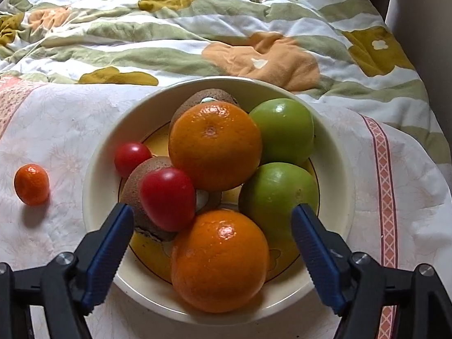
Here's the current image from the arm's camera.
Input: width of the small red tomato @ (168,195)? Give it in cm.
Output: Approximately 3.0 centimetres.
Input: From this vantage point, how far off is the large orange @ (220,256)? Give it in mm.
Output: About 112 millimetres.
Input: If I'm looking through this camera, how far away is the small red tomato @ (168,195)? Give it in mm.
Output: 125 millimetres, roughly.
